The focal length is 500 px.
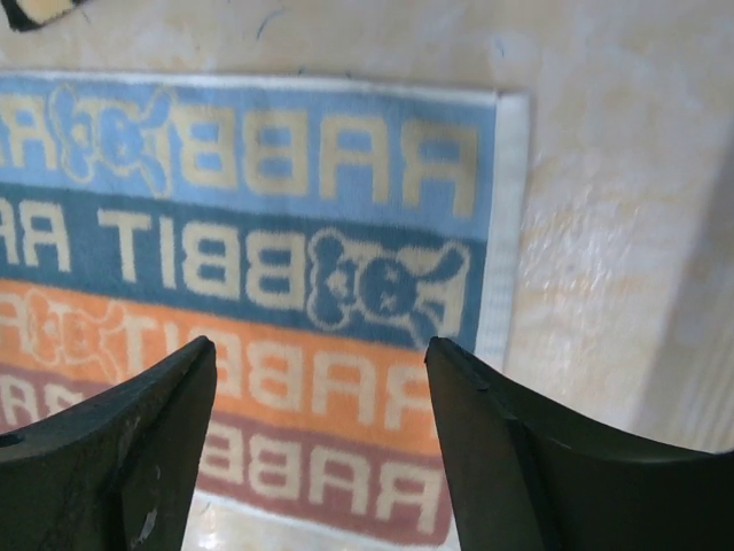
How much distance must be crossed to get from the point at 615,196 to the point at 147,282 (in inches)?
9.80

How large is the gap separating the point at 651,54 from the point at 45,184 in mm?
317

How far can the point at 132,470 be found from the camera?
0.082m

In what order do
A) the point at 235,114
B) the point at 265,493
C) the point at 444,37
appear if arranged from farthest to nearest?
the point at 265,493, the point at 235,114, the point at 444,37

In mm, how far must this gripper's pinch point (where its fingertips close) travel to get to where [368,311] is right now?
113

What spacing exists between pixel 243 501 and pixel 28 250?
8.26 inches

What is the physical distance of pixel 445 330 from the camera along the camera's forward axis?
10.00 inches

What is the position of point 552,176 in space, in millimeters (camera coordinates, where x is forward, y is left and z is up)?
(225, -82, 44)

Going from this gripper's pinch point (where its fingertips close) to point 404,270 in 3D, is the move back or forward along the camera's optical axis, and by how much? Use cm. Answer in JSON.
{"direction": "forward", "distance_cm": 10.2}

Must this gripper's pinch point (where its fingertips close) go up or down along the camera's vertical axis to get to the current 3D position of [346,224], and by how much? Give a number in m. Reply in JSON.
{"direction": "up", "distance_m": 0.047}

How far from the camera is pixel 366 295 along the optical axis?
0.846ft

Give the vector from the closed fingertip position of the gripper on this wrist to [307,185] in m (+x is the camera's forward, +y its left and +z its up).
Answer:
(0.101, 0.017, 0.067)

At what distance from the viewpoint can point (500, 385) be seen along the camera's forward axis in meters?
0.105

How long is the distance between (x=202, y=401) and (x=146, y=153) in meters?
0.184

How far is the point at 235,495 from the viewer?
12.38 inches

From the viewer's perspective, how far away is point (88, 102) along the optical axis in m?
0.262

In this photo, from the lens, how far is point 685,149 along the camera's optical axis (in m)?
0.211

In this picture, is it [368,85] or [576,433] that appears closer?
[576,433]

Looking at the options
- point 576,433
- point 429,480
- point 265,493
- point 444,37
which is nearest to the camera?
point 576,433

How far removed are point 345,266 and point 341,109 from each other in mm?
77

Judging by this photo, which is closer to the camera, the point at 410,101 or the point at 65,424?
the point at 65,424

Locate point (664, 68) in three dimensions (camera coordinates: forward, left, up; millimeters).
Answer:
(205, -119, 83)

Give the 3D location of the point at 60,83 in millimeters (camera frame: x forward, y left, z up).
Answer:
(263, 170, 106)

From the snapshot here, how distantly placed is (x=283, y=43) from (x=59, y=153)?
0.150m

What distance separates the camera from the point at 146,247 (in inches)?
10.98

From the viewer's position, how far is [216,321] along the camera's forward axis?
282 millimetres

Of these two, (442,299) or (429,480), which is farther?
(429,480)
